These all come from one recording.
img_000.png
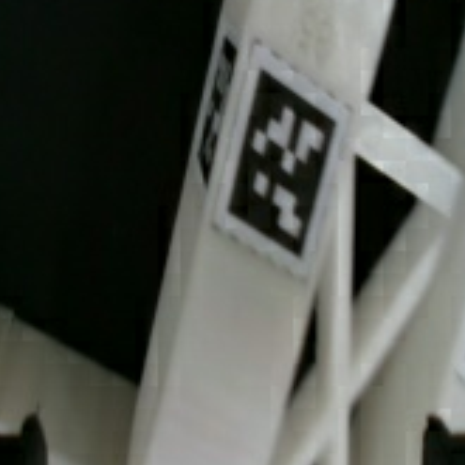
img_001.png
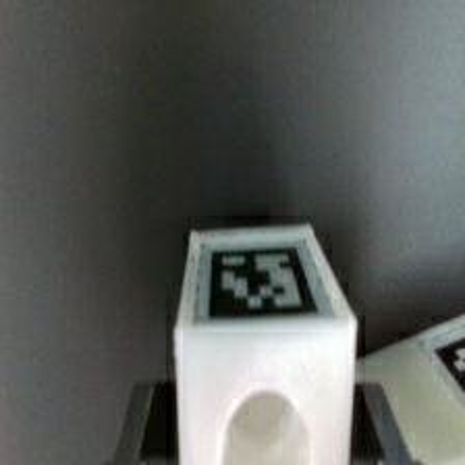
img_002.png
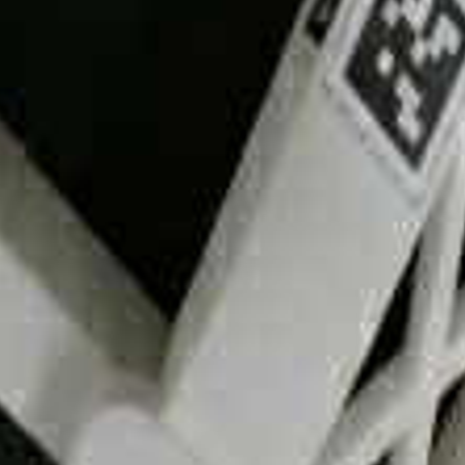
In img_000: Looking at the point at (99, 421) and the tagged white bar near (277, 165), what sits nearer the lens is the tagged white bar near (277, 165).
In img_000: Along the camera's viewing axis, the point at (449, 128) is 5 inches out.
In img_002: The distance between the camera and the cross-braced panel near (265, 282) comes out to 5 inches.
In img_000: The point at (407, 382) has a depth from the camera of 5 inches.
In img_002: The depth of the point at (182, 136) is 7 inches.
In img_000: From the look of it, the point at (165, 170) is 6 inches from the camera.
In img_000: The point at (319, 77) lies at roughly 4 inches from the camera.
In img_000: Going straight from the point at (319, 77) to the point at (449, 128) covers 2 inches.
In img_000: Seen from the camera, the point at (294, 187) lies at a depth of 4 inches.
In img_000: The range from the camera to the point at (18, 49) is 5 inches.
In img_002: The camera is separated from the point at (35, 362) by 6 inches.
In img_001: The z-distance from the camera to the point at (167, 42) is 3 inches.
